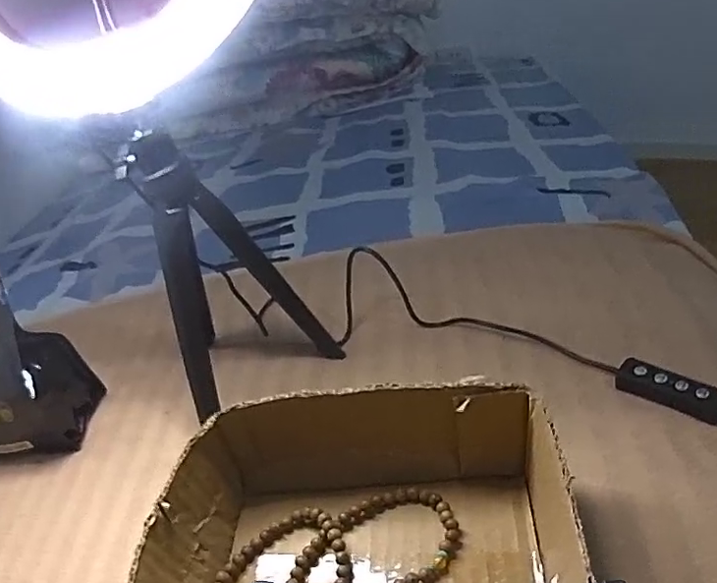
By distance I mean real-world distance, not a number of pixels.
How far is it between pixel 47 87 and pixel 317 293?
0.275 m

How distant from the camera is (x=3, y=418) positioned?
1.253 feet

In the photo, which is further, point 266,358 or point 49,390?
point 266,358

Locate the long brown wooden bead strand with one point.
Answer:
(352, 550)

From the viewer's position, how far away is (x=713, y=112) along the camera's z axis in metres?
1.446

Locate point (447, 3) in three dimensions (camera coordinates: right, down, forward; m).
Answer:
(0.193, -0.734, 1.390)

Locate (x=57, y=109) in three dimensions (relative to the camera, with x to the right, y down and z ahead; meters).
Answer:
(-0.178, -0.116, 0.318)

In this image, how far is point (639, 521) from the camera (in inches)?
10.08

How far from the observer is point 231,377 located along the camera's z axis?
430 millimetres

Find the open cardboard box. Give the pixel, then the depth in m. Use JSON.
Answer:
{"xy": [554, 470], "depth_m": 0.229}

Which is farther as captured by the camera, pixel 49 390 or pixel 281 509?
pixel 49 390

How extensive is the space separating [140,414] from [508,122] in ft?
2.329

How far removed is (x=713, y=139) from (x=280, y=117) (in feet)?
3.937

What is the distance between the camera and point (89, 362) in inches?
19.42

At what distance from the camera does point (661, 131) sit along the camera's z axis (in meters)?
1.500

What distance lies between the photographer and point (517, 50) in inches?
56.66

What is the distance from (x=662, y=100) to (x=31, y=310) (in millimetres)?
1537

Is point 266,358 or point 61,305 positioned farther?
point 61,305

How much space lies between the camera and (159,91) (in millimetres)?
303
